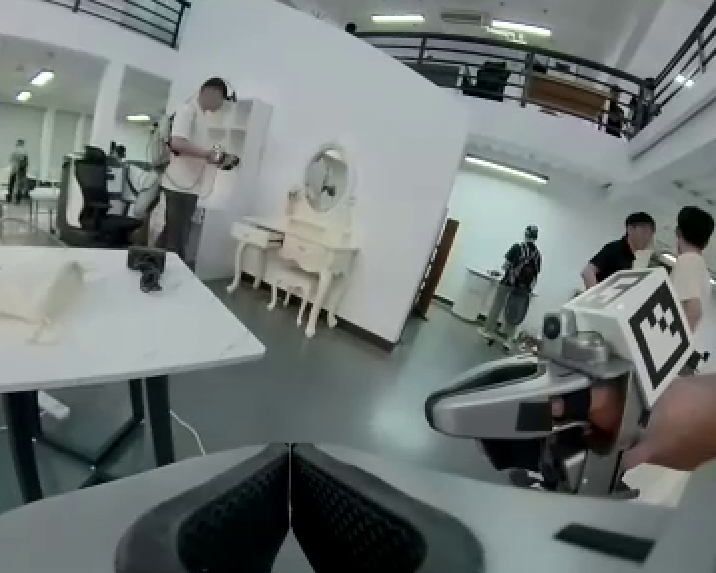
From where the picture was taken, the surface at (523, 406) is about 7 in away.
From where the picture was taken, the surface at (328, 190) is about 107 in away.
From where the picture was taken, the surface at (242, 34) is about 111 in away.
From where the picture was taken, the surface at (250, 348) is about 24 in away.
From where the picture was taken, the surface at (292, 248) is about 95 in away.
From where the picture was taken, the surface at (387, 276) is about 104 in away.
